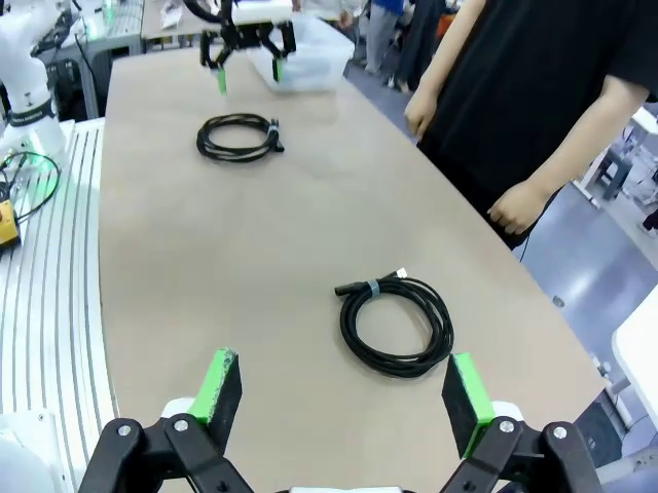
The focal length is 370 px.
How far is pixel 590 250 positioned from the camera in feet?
6.935

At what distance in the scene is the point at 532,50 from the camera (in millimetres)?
580

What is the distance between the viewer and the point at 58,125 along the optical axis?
0.725 metres

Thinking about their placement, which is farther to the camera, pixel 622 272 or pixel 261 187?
pixel 622 272

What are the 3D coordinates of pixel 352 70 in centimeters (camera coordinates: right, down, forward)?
(20.2, -181.4, 333.6)

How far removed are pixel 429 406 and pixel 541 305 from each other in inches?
10.42

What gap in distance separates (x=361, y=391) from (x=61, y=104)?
256.1cm

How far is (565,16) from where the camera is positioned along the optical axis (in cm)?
49.4

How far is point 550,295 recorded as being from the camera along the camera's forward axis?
1.780 m

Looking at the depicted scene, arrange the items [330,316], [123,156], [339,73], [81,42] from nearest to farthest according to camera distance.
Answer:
[330,316] < [123,156] < [339,73] < [81,42]

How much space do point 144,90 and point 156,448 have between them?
85.9cm

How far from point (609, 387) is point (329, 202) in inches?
66.79

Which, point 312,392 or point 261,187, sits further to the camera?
point 261,187

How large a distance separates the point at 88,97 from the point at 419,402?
2.073 metres

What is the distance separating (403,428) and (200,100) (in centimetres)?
72.6

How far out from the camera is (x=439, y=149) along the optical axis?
2.807 feet

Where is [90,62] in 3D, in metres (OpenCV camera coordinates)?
(-1.229, -0.987, 1.428)

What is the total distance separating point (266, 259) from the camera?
47.2cm

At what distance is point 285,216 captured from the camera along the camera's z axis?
0.528 meters

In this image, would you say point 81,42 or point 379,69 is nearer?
point 81,42

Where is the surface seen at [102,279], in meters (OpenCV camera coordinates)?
(-0.284, 0.031, 0.400)

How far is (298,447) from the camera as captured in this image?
326mm

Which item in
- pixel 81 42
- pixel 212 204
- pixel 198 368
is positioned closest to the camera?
pixel 198 368
